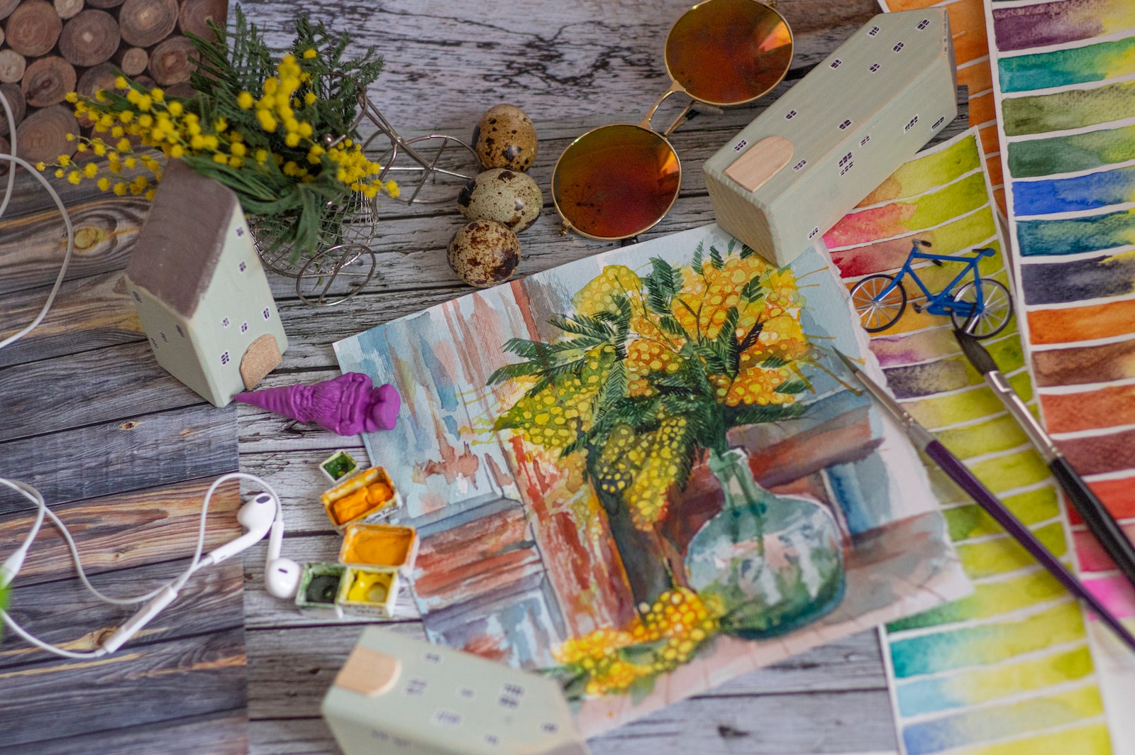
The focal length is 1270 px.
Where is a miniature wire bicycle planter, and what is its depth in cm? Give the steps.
Location: (362, 210)
Edge pixels: (296, 294), (440, 135)
Size in pixels = sqrt((440 - 296)^2 + (294 - 135)^2) = 215 px
True size: about 9.7 cm
Distance = focal length * true size / size in pixels = 1270 * 9.7 / 215 = 57.3 cm
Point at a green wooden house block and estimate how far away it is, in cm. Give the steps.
Location: (835, 133)
Edge pixels: (726, 230), (949, 28)
Size in pixels = sqrt((949 - 726)^2 + (230 - 28)^2) = 301 px
True size: about 12.8 cm
Distance = focal length * true size / size in pixels = 1270 * 12.8 / 301 = 54.0 cm
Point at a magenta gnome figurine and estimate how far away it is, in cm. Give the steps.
Location: (333, 403)
Edge pixels: (235, 397), (401, 406)
Size in pixels = sqrt((401 - 235)^2 + (406 - 397)^2) = 166 px
True size: about 7.0 cm
Distance = focal length * true size / size in pixels = 1270 * 7.0 / 166 = 53.6 cm
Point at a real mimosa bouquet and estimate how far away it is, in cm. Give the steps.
Location: (245, 130)
Edge pixels: (41, 164), (357, 133)
Size in pixels = sqrt((357 - 41)^2 + (164 - 133)^2) = 318 px
True size: about 13.0 cm
Distance = focal length * true size / size in pixels = 1270 * 13.0 / 318 = 51.9 cm
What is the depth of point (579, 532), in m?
0.512
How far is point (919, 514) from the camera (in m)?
0.498
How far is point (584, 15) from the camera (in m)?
0.621
